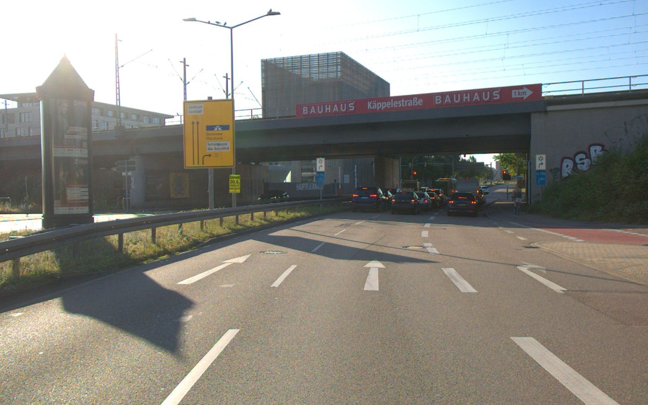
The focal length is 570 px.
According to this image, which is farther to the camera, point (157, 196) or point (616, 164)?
point (157, 196)

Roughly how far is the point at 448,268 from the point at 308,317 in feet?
18.3

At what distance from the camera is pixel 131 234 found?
1617 cm

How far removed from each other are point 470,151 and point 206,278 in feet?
182

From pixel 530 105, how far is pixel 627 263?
25.9 m

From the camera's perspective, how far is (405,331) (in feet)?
21.6

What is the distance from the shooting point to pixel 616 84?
34466mm

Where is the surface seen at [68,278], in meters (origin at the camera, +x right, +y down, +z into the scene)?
(-4.09, 1.16, 9.22)

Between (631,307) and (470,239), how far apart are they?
11.4 m

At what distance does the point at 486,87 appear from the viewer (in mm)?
37938

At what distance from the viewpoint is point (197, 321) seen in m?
6.83

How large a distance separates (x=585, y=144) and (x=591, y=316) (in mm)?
31283

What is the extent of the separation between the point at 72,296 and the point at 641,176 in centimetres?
2669

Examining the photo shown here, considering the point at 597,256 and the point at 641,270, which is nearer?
the point at 641,270

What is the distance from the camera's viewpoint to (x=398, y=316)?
24.1 feet

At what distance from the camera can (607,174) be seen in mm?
29535

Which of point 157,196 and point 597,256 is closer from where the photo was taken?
point 597,256

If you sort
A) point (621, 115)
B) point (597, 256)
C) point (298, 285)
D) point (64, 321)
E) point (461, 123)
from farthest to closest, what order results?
point (461, 123)
point (621, 115)
point (597, 256)
point (298, 285)
point (64, 321)

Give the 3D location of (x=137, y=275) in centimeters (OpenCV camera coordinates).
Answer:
(-341, 126, 1051)

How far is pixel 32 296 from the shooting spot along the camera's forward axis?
8.23 meters

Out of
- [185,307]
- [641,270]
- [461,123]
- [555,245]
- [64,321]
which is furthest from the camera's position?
[461,123]

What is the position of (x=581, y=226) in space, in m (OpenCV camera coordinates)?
(11.14, 0.98, 24.84)

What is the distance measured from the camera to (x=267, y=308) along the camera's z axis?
7.82 meters
